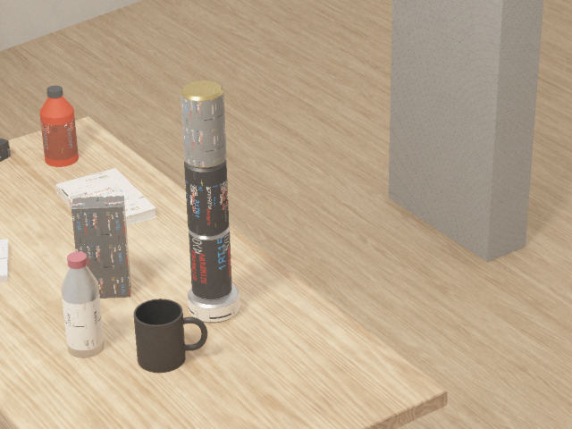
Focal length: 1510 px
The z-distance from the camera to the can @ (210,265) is 2.41 meters.
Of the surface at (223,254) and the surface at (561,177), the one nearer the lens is the surface at (223,254).
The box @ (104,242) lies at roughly 2.47 meters from the camera.
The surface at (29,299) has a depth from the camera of 2.52 meters.
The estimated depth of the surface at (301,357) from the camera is 2.37 meters.
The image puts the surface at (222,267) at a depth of 2.42 meters.
